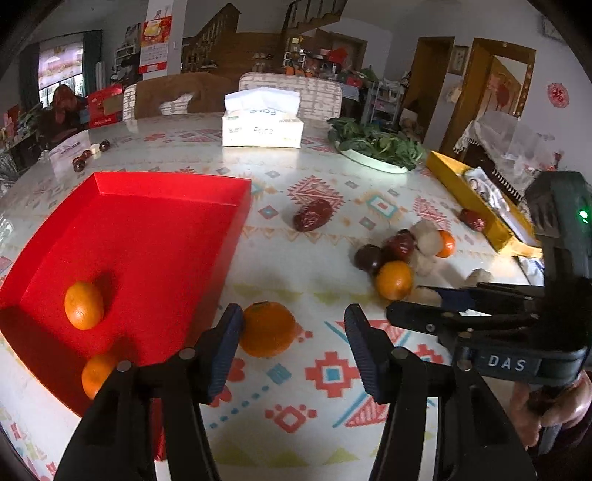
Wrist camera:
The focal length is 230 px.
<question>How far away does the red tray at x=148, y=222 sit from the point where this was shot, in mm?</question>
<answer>198 mm</answer>
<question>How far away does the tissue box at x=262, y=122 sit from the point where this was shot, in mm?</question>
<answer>328 mm</answer>
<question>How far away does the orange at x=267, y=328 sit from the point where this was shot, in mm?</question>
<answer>108 mm</answer>
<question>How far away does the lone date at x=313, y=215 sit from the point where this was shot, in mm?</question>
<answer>211 mm</answer>
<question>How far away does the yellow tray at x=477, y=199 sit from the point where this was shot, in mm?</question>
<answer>305 mm</answer>
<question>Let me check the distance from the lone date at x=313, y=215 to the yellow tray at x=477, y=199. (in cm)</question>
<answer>33.0 cm</answer>
